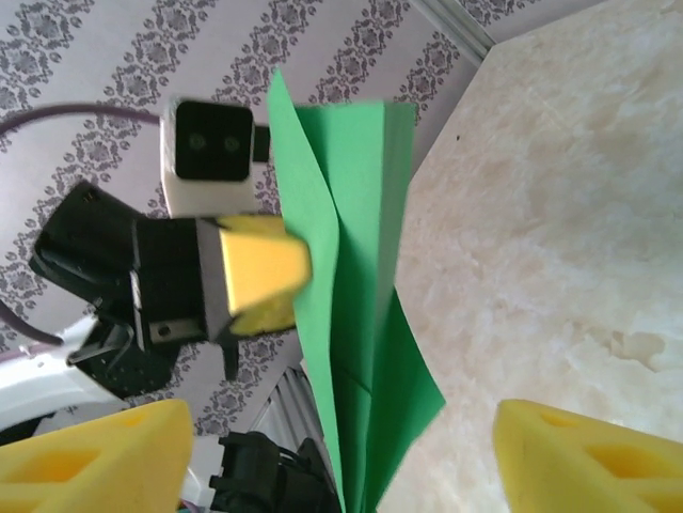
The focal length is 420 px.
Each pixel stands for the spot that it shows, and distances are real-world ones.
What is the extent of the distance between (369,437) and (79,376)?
10.21 inches

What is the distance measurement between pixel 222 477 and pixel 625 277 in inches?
17.23

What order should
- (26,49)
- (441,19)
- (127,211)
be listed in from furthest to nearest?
(441,19)
(26,49)
(127,211)

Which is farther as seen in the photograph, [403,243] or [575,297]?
[403,243]

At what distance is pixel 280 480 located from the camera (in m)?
0.48

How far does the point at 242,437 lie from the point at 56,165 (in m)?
0.49

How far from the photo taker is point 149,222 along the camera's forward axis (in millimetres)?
193

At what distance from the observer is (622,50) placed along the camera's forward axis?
19.55 inches

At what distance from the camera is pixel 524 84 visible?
637 millimetres

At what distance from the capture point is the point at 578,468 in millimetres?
62

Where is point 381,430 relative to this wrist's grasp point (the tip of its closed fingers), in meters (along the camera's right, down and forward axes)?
(0.015, 0.029, 0.067)

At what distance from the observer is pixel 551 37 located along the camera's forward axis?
0.64 metres

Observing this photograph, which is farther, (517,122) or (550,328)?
(517,122)

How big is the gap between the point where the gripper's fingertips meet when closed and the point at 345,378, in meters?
0.06

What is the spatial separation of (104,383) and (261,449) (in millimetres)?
223

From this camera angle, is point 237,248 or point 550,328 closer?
point 237,248

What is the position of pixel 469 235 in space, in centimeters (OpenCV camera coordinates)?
(16.9, -3.4, 55.9)

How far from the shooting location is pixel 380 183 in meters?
0.12

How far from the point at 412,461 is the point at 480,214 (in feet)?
1.05

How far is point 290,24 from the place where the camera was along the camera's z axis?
2.286 feet

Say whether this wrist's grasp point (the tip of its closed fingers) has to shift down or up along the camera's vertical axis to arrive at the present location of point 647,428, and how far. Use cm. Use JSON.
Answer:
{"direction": "down", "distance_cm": 8.0}

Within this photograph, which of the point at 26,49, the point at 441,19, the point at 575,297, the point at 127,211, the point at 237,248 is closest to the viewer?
the point at 237,248

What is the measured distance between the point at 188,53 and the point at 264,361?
54.0 cm

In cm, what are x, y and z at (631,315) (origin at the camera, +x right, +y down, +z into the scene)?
(23.2, 4.4, 33.4)

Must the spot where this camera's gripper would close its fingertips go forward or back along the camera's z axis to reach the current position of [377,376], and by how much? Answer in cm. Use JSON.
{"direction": "forward", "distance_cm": 5.4}

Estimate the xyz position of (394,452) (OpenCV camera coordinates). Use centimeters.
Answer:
(2.0, 7.3, 15.9)

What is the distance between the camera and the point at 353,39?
28.92 inches
